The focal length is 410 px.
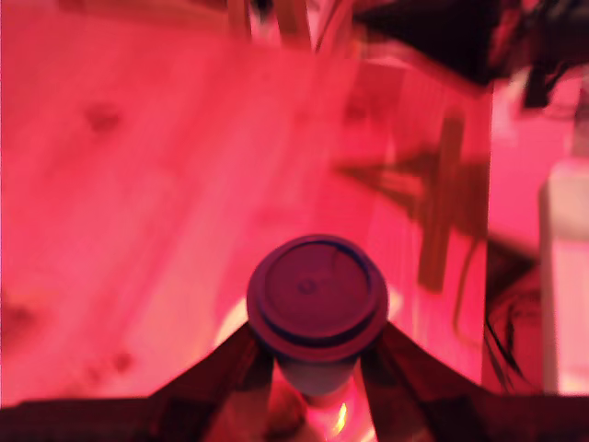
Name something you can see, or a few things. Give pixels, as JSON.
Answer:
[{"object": "coffee capsule", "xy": [317, 297]}]

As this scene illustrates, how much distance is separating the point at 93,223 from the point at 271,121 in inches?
6.71

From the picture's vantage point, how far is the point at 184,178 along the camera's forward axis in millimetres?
339

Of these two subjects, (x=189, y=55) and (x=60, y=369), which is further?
(x=189, y=55)

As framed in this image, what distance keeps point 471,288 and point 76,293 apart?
0.273 m

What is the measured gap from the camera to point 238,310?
0.922 feet

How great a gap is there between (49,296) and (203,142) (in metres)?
0.167

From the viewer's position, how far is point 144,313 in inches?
10.96

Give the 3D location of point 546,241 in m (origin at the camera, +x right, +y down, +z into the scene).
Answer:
(0.188, 0.013, 0.315)

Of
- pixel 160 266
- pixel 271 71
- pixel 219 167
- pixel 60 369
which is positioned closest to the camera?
pixel 60 369

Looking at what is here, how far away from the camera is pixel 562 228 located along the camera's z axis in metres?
0.315

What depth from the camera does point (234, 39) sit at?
432mm

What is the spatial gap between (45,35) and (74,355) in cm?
35.1

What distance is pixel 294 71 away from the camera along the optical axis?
408mm

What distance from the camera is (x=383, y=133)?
14.50 inches

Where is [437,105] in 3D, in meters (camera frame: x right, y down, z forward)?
(0.130, -0.110, 0.386)

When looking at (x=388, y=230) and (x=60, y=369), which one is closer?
(x=60, y=369)

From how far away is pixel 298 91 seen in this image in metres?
0.394
